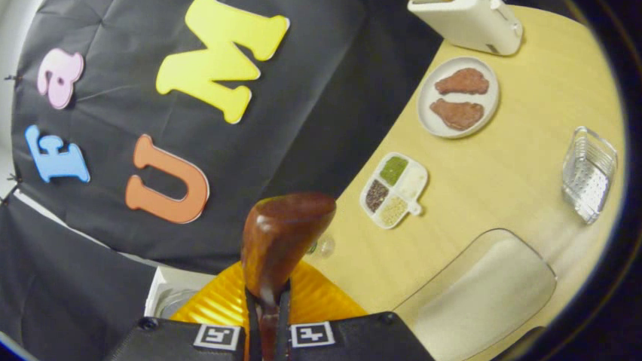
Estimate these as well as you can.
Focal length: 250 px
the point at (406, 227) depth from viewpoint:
48 centimetres
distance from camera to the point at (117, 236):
65 centimetres
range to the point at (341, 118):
68 centimetres
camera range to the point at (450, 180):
42 centimetres
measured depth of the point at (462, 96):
43 centimetres
